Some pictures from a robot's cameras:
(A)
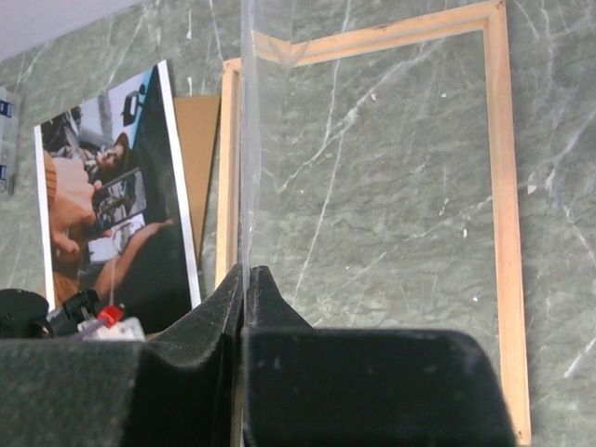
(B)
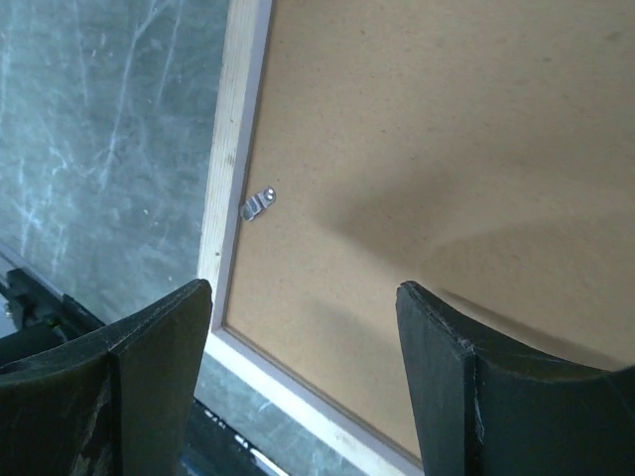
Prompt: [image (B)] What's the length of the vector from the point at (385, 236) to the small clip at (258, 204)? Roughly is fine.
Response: 6 centimetres

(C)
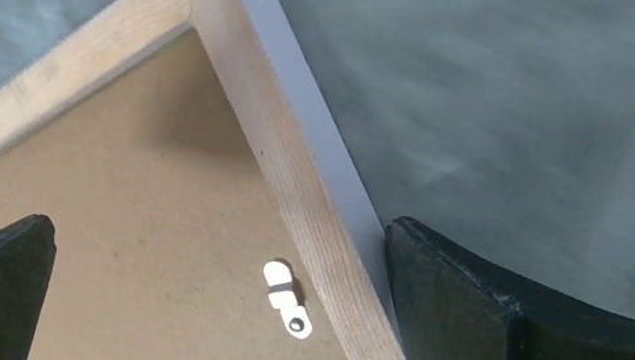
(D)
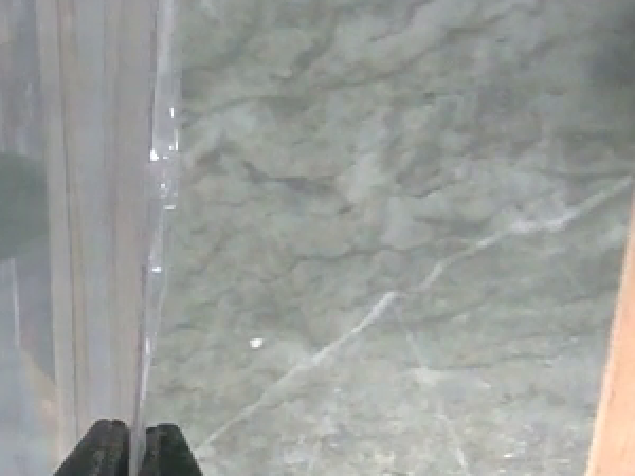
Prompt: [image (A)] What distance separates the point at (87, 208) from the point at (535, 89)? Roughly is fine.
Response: 62 centimetres

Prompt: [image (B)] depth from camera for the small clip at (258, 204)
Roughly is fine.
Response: 20 centimetres

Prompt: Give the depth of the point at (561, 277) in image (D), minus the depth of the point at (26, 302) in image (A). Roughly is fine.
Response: -17 centimetres

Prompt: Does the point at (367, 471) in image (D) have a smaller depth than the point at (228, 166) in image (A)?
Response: yes

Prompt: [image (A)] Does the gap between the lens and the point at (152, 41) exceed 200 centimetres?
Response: no

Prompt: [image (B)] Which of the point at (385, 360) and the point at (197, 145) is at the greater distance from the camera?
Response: the point at (197, 145)

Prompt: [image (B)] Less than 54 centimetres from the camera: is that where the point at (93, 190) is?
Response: yes

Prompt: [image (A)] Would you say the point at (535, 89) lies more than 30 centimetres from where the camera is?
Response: yes

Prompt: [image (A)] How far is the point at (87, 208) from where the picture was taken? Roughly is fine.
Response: 63 centimetres

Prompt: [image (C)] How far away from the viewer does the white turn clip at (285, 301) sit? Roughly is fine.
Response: 17 centimetres

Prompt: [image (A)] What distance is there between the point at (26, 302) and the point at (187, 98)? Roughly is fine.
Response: 35 centimetres

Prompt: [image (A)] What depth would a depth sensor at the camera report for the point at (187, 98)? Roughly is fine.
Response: 58 centimetres

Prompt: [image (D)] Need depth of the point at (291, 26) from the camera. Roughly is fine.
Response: 23 centimetres

